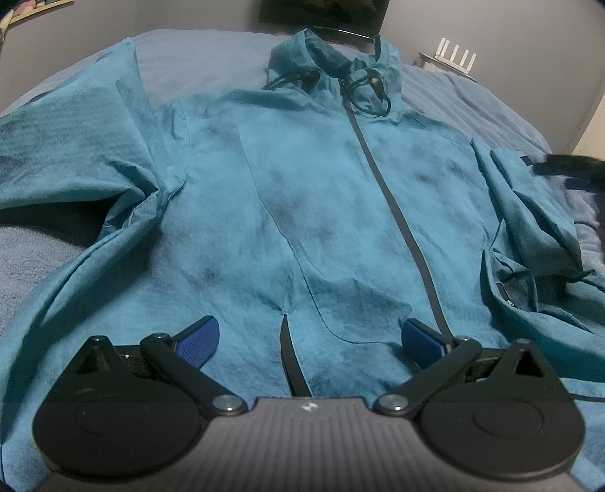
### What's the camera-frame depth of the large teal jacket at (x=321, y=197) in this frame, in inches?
13.6in

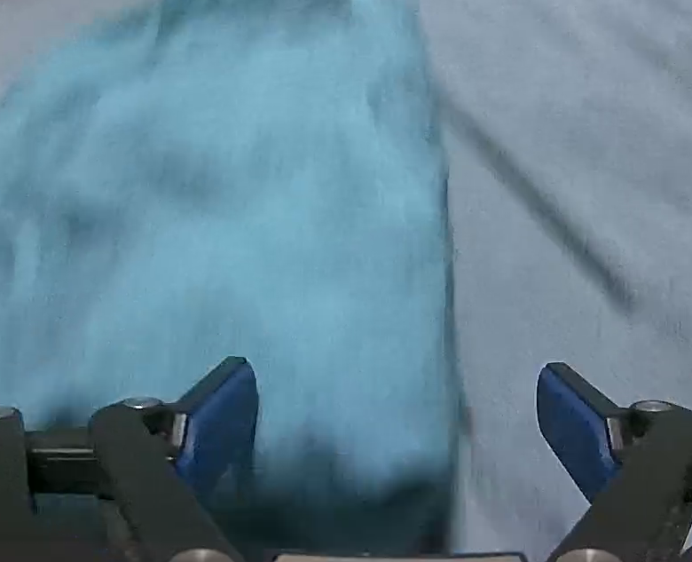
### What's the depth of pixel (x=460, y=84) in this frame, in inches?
20.1in

